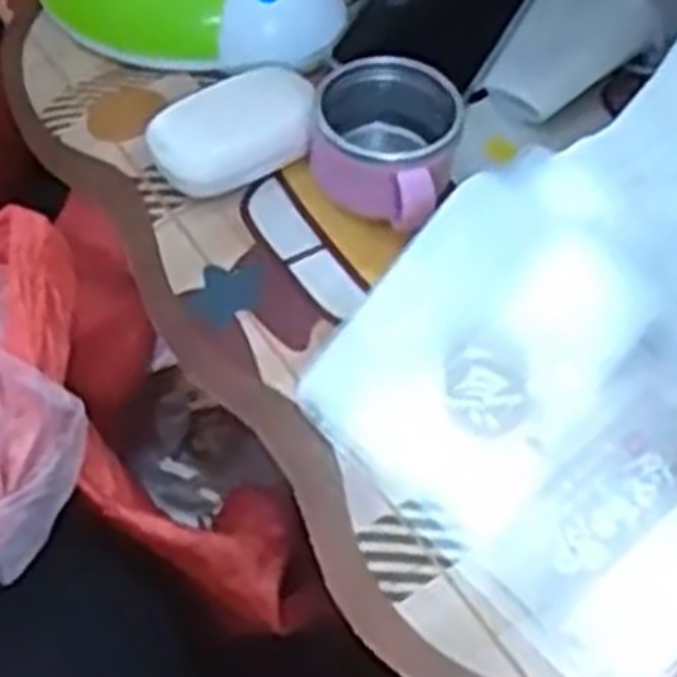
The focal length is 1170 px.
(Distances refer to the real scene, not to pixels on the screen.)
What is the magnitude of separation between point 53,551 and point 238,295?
5.72 inches

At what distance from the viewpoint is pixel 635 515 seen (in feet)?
1.530

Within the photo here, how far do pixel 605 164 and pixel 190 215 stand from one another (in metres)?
0.192

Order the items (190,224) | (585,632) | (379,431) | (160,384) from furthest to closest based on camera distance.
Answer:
(160,384), (190,224), (379,431), (585,632)

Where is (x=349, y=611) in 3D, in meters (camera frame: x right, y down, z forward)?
(0.004, 0.104, 0.458)

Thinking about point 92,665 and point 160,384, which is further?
point 160,384

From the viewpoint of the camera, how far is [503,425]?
48.8cm

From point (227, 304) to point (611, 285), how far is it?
6.63 inches

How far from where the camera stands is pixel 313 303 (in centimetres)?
53.4

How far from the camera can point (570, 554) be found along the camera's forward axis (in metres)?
0.461

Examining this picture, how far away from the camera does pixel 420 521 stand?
47.4cm

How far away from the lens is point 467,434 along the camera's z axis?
0.487m

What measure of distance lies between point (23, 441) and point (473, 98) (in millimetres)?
292

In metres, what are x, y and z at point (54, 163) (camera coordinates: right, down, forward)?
(-0.155, -0.096, 0.625)

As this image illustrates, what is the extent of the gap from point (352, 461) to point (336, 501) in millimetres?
18

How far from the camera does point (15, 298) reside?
556 millimetres

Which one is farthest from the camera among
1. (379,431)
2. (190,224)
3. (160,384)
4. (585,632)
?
(160,384)

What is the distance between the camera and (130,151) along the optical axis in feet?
1.933

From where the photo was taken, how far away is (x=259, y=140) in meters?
0.567

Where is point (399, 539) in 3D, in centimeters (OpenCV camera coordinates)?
(2.4, 7.9, 47.1)

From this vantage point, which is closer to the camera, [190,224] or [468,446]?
[468,446]

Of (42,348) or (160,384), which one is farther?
(160,384)

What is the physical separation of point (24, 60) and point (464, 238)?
0.277 metres
